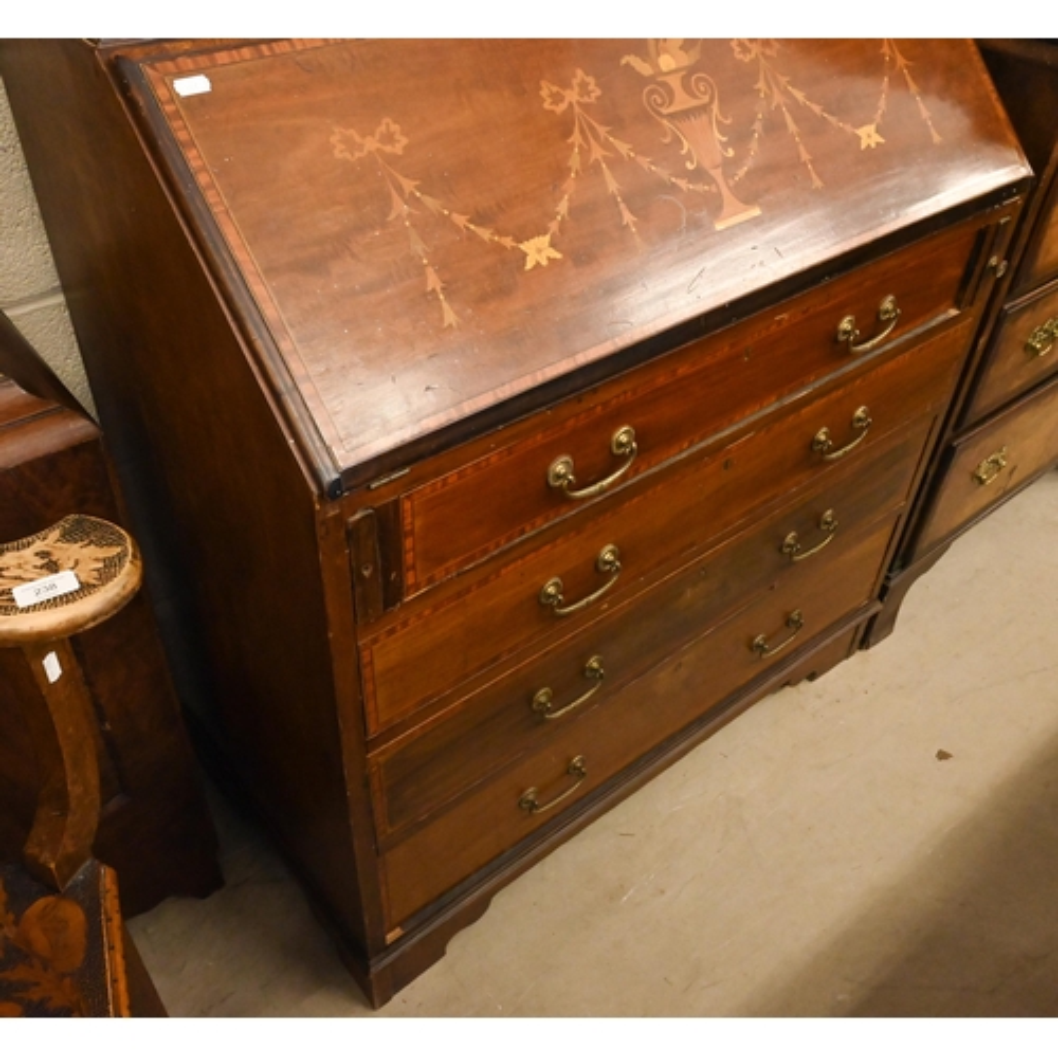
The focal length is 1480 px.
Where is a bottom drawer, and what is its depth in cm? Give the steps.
Position in the image: (629, 726)
Edges: (388, 896), (891, 532)
Apparent size = √((891 - 388)² + (896 - 532)²) = 621 px
Physical size ≈ 78.8 cm
Distance = focal length × physical size / apparent size = 1480 × 78.8 / 621 = 187.8 cm
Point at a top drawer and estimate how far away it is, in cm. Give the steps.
Position in the image: (676, 407)
Edges: (405, 546), (976, 233)
Apparent size = √((976 - 405)² + (546 - 233)²) = 651 px
Physical size ≈ 64.7 cm
Distance = focal length × physical size / apparent size = 1480 × 64.7 / 651 = 147.1 cm
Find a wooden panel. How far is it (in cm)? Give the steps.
Position in the image: (546, 193)
Edges: (216, 231), (1004, 136)
Apparent size = √((1004 - 216)² + (231 - 136)²) = 794 px
Physical size ≈ 72.7 cm
Distance = focal length × physical size / apparent size = 1480 × 72.7 / 794 = 135.5 cm
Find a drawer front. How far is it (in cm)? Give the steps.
Position in the image: (642, 536)
Edges: (367, 692), (963, 345)
Apparent size = √((963 - 367)² + (692 - 345)²) = 690 px
Physical size ≈ 73.5 cm
Distance = focal length × physical size / apparent size = 1480 × 73.5 / 690 = 157.7 cm
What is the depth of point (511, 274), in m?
1.34
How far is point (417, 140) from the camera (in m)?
1.32
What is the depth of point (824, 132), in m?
1.54
